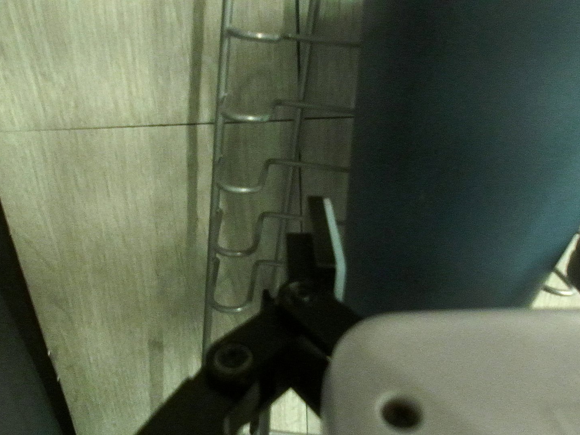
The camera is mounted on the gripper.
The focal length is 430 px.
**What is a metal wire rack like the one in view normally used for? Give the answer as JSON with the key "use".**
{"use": "holding and organizing items"}

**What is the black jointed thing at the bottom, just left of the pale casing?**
It is part of a gripper.

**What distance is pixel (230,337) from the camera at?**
3.9 inches

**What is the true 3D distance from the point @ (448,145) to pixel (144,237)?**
6.6 inches

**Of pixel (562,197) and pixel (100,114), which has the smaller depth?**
pixel (562,197)

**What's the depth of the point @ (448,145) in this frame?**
4.8 inches

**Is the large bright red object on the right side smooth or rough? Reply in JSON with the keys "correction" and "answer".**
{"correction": "The large object on the right is dark blue-teal, not bright red.", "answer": "It looks smooth."}

